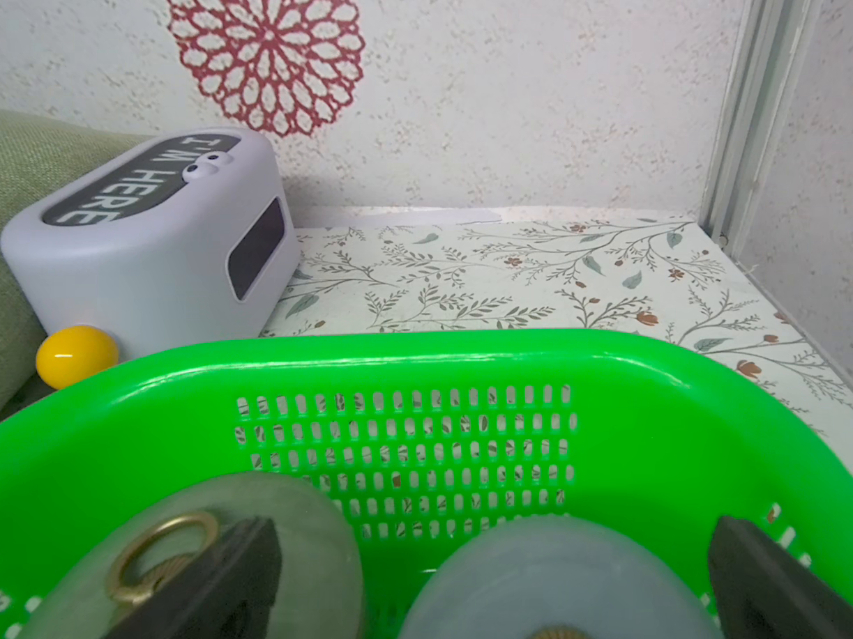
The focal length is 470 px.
Measured against the pale grey-blue canister seen at <554, 596>, does the white rounded plastic box seen at <141, 264> sit left or right in the frame?
Options: left | right
left

Answer farther or closer: relative to the camera, which way must the white rounded plastic box seen at <141, 264> move to reach the pale grey-blue canister seen at <554, 596>?
Options: closer | farther
closer

To steer the gripper away from the pale grey-blue canister seen at <554, 596>, which vertical direction in the image is correct?
Options: up | down
up

To get the pale grey-blue canister seen at <554, 596> to the white rounded plastic box seen at <141, 264>, which way does it have to go in the frame: down or up?
Options: up | down
up

